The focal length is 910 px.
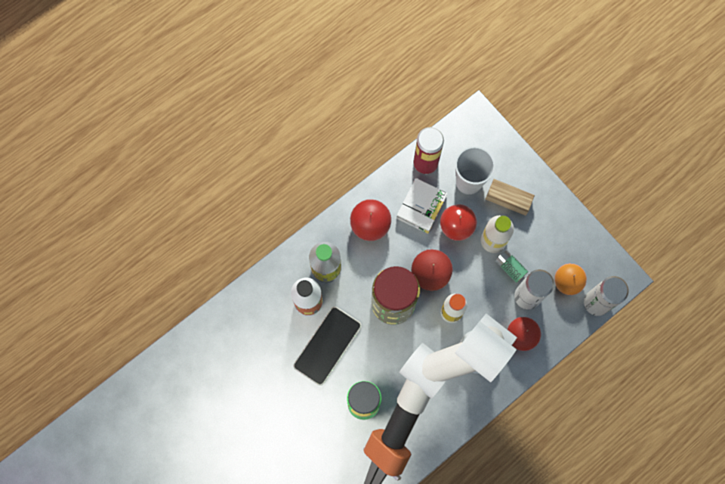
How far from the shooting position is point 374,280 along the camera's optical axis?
1.674 meters

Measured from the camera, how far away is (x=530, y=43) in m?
2.605

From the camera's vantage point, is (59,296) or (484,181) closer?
(484,181)

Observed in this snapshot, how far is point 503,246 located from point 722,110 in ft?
3.712

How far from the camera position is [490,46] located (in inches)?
102.43

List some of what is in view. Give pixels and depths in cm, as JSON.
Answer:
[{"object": "can", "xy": [606, 296], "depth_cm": 167.1}, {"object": "cup", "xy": [473, 169], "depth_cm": 186.3}]

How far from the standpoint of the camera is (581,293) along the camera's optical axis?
1809 mm

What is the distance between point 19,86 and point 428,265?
57.23 inches

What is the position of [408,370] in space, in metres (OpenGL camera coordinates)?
(0.074, -0.208, -1.460)

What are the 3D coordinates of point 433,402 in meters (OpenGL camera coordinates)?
(0.137, -0.311, -1.753)

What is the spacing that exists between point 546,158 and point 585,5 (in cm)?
49.0

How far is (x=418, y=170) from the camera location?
186.3 cm

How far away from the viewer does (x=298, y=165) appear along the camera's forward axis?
250.8 cm

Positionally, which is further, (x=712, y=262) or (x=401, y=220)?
(x=712, y=262)

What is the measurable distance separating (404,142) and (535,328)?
3.061 feet

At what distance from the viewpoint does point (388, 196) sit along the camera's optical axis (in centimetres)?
185.8

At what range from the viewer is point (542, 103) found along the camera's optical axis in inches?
100.72
